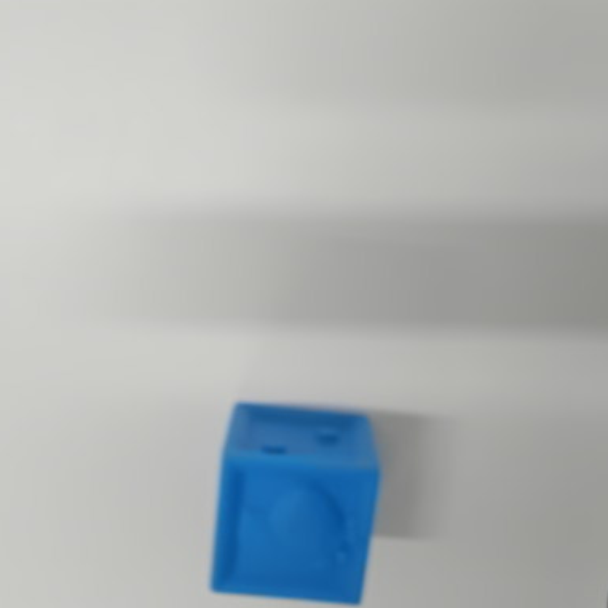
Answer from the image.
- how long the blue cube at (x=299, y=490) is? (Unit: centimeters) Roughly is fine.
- approximately 7 cm
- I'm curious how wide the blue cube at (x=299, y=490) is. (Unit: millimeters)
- approximately 52 mm
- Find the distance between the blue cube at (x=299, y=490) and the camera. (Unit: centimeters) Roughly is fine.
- approximately 27 cm
